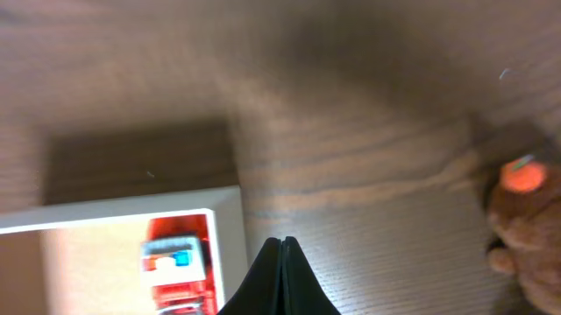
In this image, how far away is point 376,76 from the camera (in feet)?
0.799

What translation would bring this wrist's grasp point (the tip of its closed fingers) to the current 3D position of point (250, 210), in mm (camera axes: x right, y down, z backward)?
(-24, 12, -153)

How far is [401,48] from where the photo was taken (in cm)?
24.3

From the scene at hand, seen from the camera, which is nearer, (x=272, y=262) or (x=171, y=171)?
(x=272, y=262)

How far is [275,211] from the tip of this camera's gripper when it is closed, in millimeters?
153

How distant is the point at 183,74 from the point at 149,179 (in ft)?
0.319

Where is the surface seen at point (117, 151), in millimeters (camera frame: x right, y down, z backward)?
(-142, -4, -250)

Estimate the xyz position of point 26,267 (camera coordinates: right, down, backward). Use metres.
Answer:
(-0.225, 0.100, -0.252)

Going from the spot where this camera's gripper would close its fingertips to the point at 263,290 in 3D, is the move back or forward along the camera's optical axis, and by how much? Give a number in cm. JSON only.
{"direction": "back", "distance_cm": 3.0}

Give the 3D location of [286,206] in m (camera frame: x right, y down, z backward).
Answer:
(0.007, 0.044, -0.246)

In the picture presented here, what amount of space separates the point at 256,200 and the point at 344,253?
0.088 m

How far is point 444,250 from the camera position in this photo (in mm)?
242

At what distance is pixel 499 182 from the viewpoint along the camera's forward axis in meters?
0.238

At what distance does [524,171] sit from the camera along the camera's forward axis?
197 mm

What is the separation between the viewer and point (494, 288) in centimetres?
24.1

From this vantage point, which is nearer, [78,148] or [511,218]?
[511,218]

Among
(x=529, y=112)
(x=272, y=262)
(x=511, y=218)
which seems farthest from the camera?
(x=529, y=112)

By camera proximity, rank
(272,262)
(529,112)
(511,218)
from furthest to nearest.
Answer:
(529,112) → (511,218) → (272,262)

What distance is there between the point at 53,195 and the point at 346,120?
0.269 m

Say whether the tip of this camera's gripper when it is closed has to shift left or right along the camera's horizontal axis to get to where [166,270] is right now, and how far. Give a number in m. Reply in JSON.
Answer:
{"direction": "left", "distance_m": 0.071}

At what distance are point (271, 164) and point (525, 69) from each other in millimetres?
231

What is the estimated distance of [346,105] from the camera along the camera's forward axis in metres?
0.244

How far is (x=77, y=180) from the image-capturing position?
0.251 meters

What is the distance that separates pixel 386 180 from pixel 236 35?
7.11 inches

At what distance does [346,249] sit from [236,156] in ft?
0.411

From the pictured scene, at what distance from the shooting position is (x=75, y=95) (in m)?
0.251
